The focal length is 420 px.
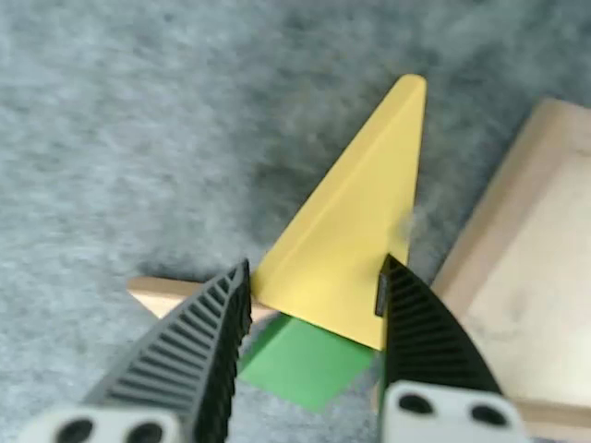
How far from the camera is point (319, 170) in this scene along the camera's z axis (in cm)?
12.2

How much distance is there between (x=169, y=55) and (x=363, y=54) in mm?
49

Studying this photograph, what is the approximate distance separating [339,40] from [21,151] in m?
0.09

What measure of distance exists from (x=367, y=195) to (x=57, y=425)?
81mm

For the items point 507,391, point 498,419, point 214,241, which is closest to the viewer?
point 498,419

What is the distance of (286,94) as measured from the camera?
0.365 feet

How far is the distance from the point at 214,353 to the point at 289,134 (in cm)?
6.2

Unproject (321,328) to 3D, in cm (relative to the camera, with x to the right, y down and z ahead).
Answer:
(0.8, 3.4, 13.5)

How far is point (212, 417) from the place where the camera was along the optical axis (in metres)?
0.08

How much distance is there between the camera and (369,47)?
0.347ft

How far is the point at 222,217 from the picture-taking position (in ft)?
0.43

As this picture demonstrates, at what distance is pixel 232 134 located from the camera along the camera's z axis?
0.383 ft

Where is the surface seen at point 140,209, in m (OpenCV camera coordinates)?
(-0.047, -0.004, 0.127)

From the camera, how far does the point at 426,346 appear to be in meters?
0.09

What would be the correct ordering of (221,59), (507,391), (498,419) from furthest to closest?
1. (507,391)
2. (221,59)
3. (498,419)

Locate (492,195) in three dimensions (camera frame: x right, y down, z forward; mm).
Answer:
(56, -8, 120)

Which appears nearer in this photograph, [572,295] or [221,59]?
[221,59]

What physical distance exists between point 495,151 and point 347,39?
5.3cm

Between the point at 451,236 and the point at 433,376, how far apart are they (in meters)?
0.06

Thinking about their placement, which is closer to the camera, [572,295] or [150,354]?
[150,354]

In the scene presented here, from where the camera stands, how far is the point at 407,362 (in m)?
0.09

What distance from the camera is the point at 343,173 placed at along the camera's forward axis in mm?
106
